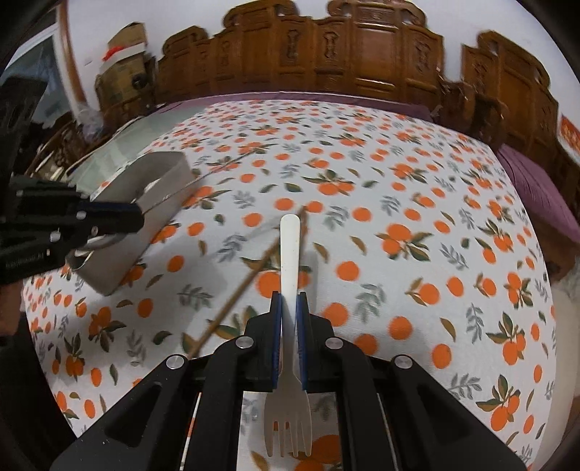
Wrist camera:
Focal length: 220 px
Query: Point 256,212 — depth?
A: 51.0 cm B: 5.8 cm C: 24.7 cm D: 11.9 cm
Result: C
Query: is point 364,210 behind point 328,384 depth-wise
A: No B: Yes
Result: B
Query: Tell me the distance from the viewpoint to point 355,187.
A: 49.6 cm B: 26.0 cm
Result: B
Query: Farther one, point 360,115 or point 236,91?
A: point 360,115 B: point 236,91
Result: B
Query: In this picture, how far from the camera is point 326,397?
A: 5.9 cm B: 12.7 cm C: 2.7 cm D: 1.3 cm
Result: B
